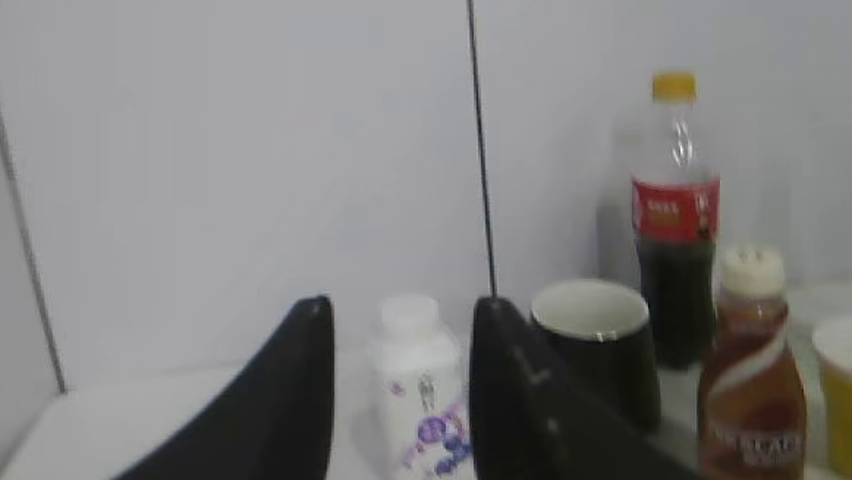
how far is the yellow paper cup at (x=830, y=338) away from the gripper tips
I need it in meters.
0.441 metres.
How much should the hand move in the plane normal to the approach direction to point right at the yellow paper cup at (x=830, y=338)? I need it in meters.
Right by 0.275 metres and down by 0.193 metres.
